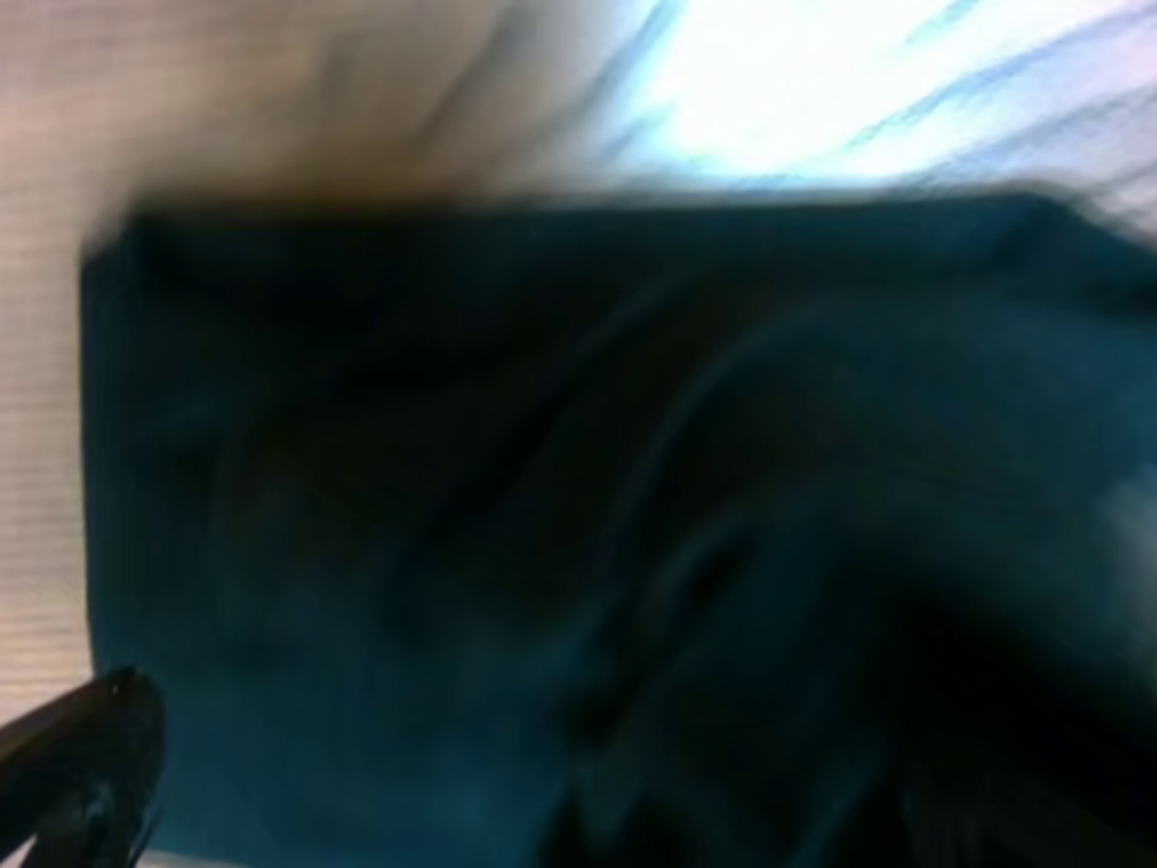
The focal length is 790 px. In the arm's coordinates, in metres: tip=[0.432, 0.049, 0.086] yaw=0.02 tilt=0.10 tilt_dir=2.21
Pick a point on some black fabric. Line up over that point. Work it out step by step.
Black fabric: pixel (579, 490)
Spot straight below the gripper: (556, 460)
Error right in the picture ≈ 0.005 m
Error up in the picture ≈ -0.006 m
Picture right, in the arm's axes = (cos(yaw), sin(yaw)) = (cos(0.02), sin(0.02)) = (1.000, 0.020)
Picture up, in the arm's axes = (-sin(yaw), cos(yaw)) = (-0.020, 1.000)
Move = error right × picture right + error up × picture up = 0.005 × (1.000, 0.020) + (-0.006) × (-0.020, 1.000) = (0.005, -0.006) m
Goal = tip + move = (0.432, 0.049) + (0.005, -0.006) = (0.437, 0.043) m
Distance to move = √(0.005² + (-0.006)²) = 0.008 m
Already lined up (within 0.02 m)? 0.008 < 0.02, so yes
